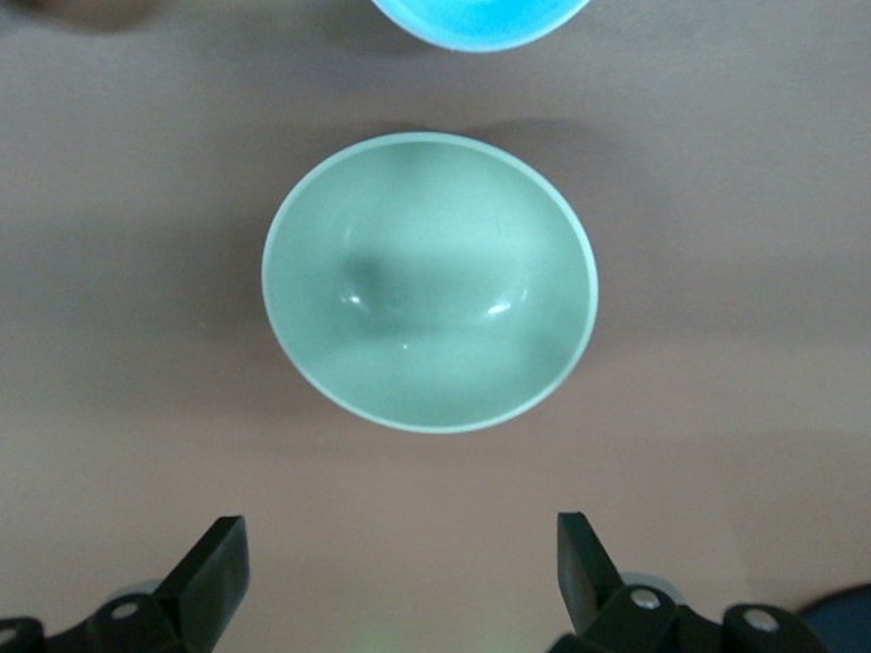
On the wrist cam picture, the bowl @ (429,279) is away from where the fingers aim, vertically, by 7 cm up.
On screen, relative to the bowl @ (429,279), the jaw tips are lower.
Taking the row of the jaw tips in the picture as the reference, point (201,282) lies above it.
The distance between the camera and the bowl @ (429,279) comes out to 26 cm.
